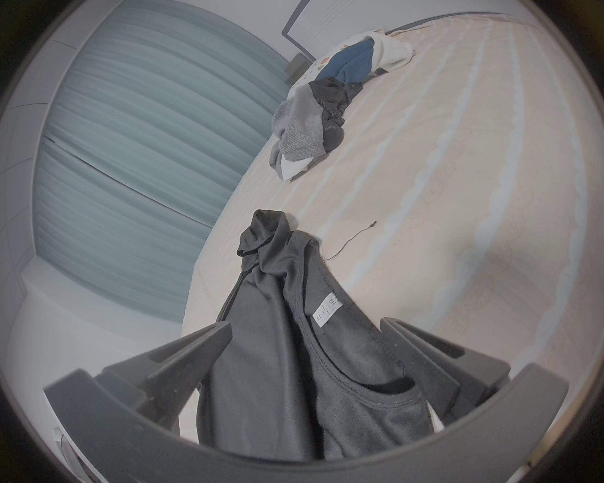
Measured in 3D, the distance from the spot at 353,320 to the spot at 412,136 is 0.221 m.
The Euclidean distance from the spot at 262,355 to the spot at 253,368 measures 0.034 m.
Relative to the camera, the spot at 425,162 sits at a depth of 0.134 m.
